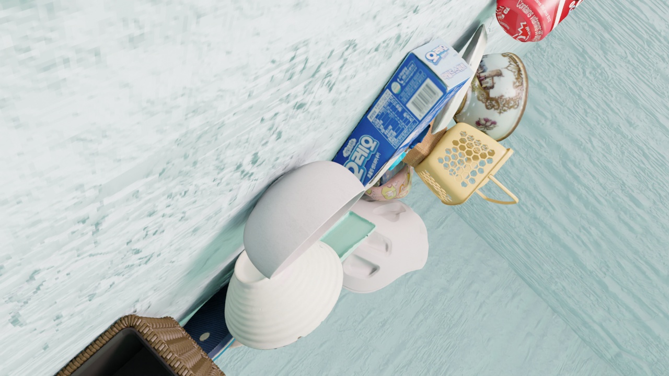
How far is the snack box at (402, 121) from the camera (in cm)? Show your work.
Opposite edges: (454, 49), (349, 170)
Physical size parallel to the image plane ≈ 18.4 cm
Size in pixels = √((454 - 349)² + (170 - 49)²) = 160 px
Focal length ≈ 480 px
Distance = focal length × physical size / size in pixels = 480 × 18.4 / 160 = 55.2 cm
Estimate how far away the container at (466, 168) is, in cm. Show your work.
Opposite edges: (414, 167), (518, 201)
Physical size parallel to the image plane ≈ 19.7 cm
Size in pixels = √((518 - 414)² + (201 - 167)²) = 109 px
Distance = focal length × physical size / size in pixels = 480 × 19.7 / 109 = 86.8 cm
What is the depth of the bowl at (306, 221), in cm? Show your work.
Opposite edges: (250, 261), (347, 168)
Physical size parallel to the image plane ≈ 13.3 cm
Size in pixels = √((347 - 250)² + (261 - 168)²) = 134 px
Distance = focal length × physical size / size in pixels = 480 × 13.3 / 134 = 47.6 cm
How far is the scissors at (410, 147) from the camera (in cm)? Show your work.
Opposite edges: (388, 169), (430, 127)
Physical size parallel to the image plane ≈ 9.1 cm
Size in pixels = √((430 - 388)² + (169 - 127)²) = 59 px
Distance = focal length × physical size / size in pixels = 480 × 9.1 / 59 = 74.0 cm
